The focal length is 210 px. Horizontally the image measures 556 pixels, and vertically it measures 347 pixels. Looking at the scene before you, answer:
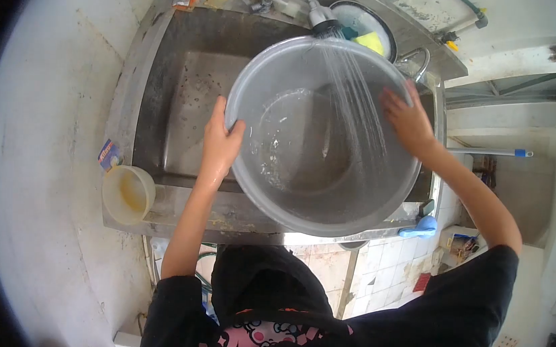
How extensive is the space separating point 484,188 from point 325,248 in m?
1.42

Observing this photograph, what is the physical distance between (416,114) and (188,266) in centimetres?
47.8

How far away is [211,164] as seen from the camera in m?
0.26

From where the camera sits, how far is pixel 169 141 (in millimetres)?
677

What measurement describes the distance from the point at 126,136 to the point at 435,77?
1.15 meters

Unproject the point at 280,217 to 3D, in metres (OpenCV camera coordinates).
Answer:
(0.003, 0.065, 0.302)

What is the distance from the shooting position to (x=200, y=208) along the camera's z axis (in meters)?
0.27

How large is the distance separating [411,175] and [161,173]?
77.4 cm

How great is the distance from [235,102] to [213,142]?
7.6cm

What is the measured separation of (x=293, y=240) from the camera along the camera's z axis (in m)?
1.49

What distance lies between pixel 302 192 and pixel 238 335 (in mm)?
364

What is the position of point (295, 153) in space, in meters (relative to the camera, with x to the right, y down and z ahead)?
(0.044, -0.052, 0.529)

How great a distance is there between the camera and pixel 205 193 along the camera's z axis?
0.870 feet

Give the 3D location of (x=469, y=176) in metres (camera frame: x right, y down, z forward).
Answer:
(0.286, 0.006, 0.210)

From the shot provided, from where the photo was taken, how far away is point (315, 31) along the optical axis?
0.886ft

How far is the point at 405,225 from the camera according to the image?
2.080 ft

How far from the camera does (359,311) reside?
5.421 feet

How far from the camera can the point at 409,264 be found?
5.992 feet
